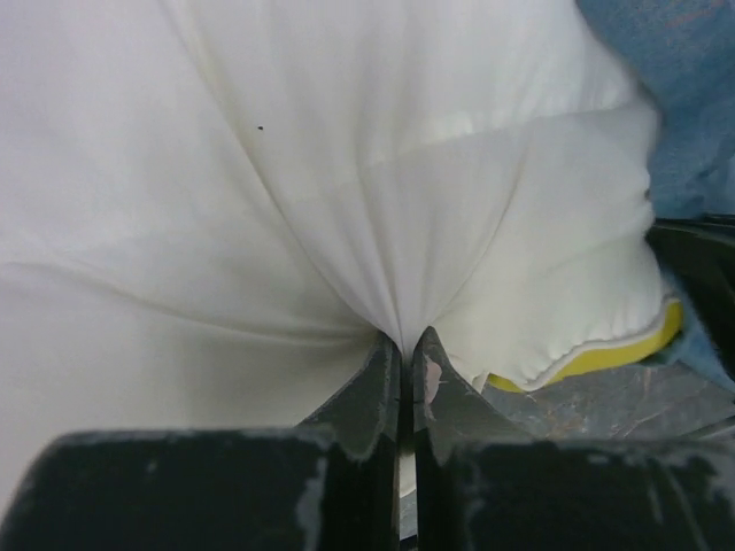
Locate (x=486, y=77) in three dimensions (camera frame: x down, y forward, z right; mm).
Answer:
(-79, 193, 47)

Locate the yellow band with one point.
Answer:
[610, 356]

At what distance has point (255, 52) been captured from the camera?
0.576 ft

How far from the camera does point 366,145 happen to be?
182mm

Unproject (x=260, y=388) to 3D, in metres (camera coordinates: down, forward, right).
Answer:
(0.045, 0.202, -0.042)

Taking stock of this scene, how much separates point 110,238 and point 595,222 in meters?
0.192

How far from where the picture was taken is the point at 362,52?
6.92 inches

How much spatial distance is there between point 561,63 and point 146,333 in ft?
0.663

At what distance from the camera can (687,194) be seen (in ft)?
0.723

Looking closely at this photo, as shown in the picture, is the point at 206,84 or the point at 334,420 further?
the point at 206,84

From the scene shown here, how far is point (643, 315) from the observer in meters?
0.211

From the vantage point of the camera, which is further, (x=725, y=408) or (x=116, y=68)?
(x=725, y=408)

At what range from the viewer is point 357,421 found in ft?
0.266

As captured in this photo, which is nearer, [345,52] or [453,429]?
[453,429]

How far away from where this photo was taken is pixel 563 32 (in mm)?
206

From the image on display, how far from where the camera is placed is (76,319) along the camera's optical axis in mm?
187

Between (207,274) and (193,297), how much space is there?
0.035 ft

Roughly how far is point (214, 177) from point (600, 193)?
0.522 ft
